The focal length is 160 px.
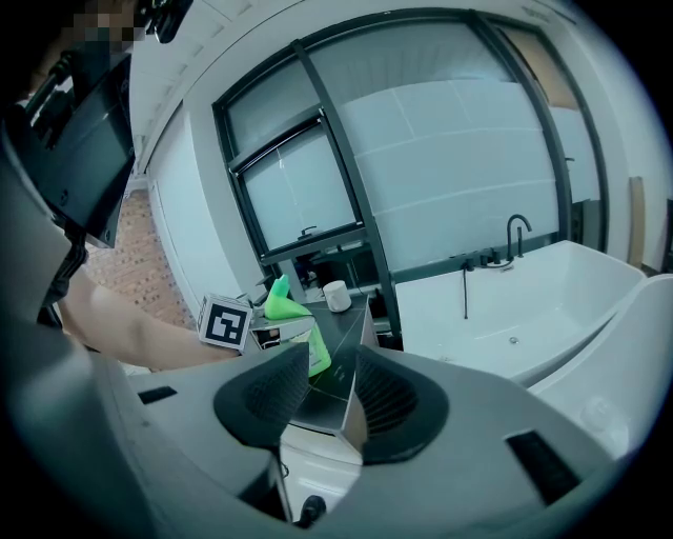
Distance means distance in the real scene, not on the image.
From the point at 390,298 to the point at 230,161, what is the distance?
162.5 centimetres

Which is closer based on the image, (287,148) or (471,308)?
(471,308)

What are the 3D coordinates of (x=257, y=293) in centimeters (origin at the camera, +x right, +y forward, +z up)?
(-61.7, 117.4, -20.9)

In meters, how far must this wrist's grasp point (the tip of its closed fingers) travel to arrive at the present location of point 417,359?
0.062

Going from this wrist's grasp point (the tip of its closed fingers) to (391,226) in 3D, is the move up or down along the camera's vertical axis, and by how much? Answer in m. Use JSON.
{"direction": "up", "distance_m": 0.311}

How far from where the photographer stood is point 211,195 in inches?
36.22

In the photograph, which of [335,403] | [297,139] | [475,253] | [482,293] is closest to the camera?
[335,403]

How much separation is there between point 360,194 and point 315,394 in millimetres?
942

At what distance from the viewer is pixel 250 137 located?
3.320 ft

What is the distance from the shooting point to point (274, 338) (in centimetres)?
24.9

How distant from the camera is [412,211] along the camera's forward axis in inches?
35.56

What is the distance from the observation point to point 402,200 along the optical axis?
90.1 cm

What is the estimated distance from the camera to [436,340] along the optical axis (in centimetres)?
85.0

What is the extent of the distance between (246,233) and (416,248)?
1.288m

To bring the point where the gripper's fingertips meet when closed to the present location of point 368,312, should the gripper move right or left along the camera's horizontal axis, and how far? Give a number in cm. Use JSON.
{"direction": "right", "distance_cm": 12.5}

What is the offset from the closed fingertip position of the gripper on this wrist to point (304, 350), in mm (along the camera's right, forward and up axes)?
(-15, -3, -6)

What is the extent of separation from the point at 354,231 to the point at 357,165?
393 mm

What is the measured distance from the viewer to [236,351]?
7.94 inches

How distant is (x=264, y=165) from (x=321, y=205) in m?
0.571

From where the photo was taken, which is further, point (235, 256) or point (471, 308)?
point (235, 256)

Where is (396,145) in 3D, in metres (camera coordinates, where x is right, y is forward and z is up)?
(0.377, 0.791, 0.736)

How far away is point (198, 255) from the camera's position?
1088 millimetres

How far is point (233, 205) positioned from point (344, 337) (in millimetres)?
1282

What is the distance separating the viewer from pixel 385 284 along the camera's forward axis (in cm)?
103.5

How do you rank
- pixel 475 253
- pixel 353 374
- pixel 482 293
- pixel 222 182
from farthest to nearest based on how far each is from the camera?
pixel 222 182 → pixel 475 253 → pixel 482 293 → pixel 353 374

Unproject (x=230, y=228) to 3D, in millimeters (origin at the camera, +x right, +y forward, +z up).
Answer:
(-784, 1053, 285)

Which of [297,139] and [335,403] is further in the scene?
[297,139]
